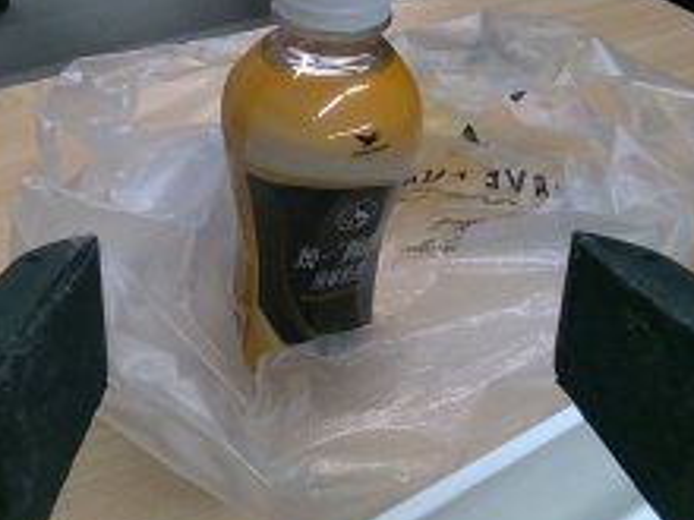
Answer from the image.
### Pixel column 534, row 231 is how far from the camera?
20.3 centimetres

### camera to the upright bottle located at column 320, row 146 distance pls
18.1 centimetres

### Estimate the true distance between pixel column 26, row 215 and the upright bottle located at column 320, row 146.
9.5 centimetres

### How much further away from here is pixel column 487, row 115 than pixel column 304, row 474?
16.4 centimetres

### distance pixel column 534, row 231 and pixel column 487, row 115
13.3 centimetres

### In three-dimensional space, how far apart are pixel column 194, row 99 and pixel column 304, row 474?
19.1 centimetres

